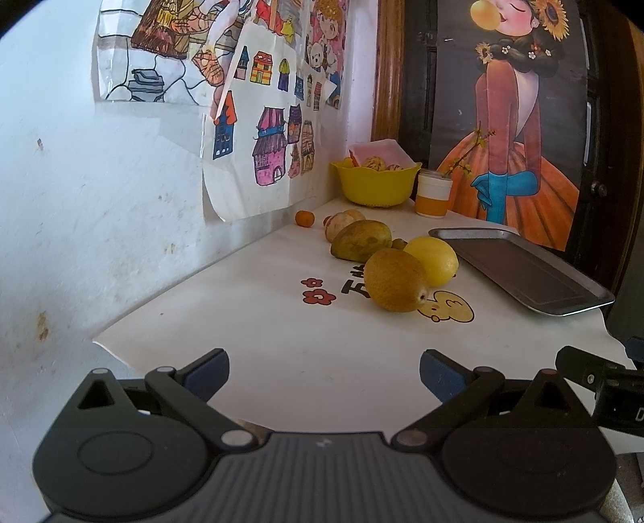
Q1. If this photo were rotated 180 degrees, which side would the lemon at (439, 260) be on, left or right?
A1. left

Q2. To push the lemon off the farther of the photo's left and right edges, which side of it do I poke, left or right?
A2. right

